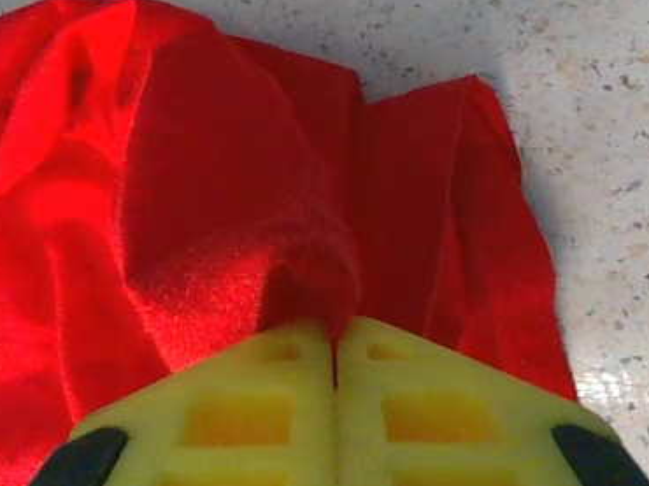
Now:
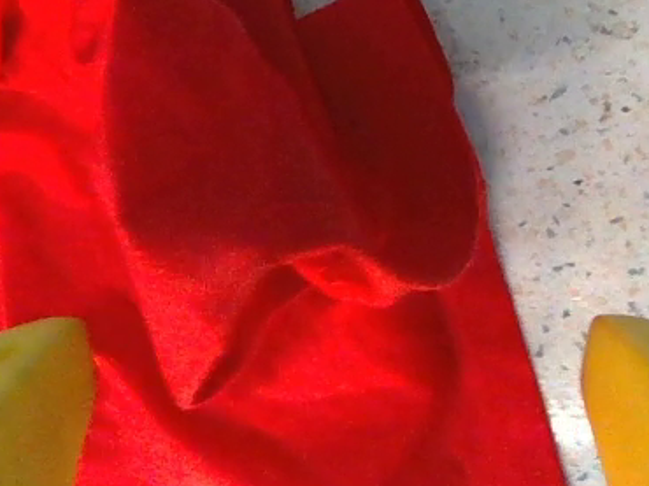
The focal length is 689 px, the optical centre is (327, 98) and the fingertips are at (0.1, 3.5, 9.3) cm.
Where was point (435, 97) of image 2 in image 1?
[498, 178]
